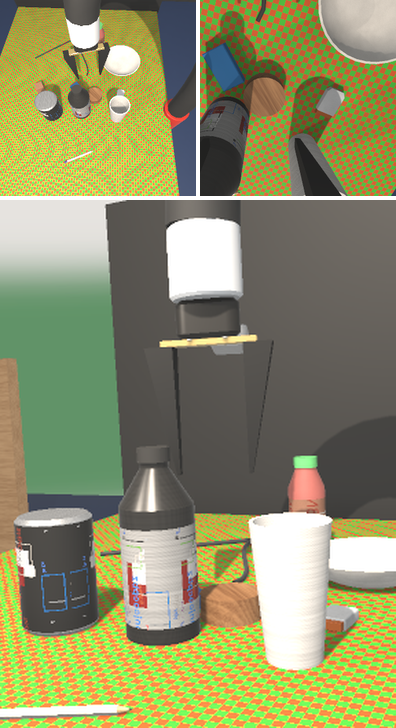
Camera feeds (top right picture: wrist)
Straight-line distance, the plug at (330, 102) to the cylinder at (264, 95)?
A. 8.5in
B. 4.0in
B.
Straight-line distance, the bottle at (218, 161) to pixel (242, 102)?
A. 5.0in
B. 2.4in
A.
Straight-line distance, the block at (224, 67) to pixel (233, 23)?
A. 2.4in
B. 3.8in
A.
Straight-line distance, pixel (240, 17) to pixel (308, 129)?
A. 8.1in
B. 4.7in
A.
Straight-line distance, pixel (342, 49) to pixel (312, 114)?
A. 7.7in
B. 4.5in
B.
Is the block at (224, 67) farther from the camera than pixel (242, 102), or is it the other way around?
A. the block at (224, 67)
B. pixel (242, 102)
B.
